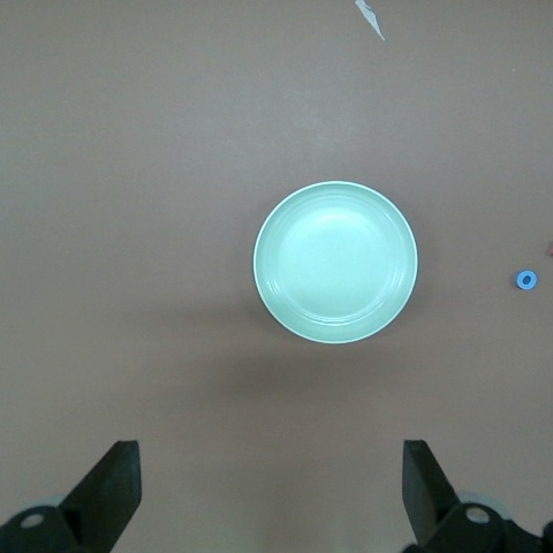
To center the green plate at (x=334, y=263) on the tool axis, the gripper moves 5.2 centimeters to the right and 5.0 centimeters up.
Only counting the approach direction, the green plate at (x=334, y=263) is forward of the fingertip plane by 40.1 centimeters.
